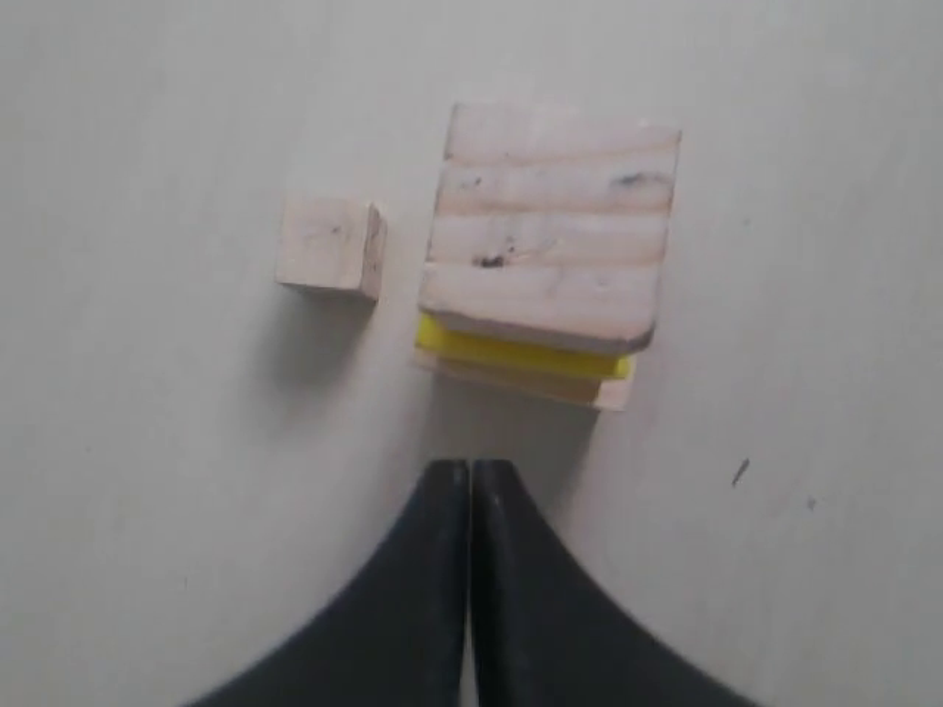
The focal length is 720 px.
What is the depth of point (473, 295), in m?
0.15
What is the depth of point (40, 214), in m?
0.36
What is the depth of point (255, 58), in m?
0.36
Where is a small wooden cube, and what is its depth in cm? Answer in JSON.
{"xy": [332, 236], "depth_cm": 31.1}
